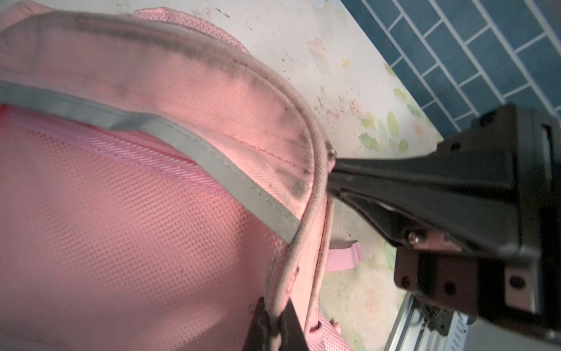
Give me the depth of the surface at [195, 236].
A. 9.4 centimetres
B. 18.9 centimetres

A

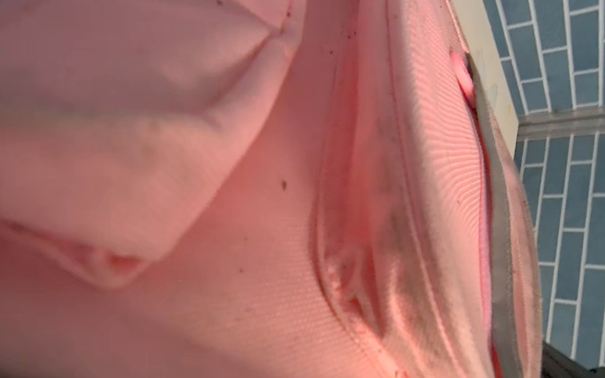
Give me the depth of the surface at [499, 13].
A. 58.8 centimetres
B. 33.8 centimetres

A

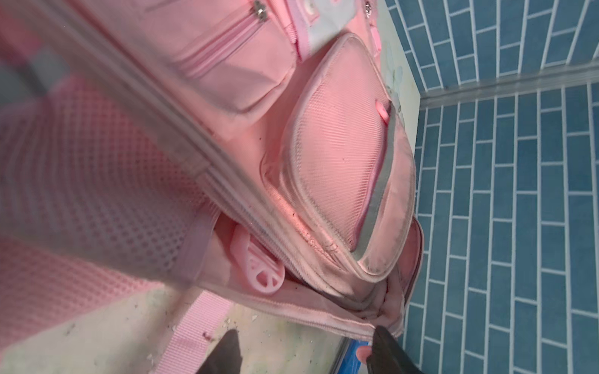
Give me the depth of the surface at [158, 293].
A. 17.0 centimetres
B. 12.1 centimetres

A

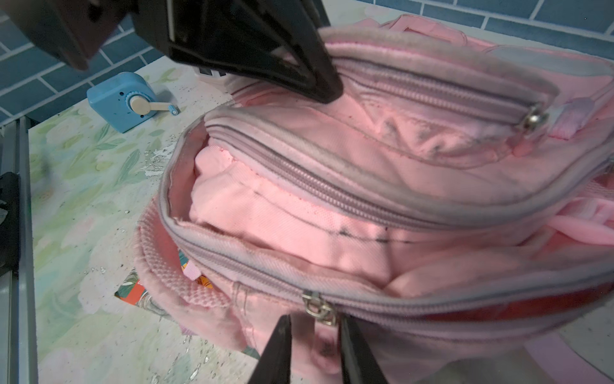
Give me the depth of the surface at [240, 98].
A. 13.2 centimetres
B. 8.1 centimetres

A

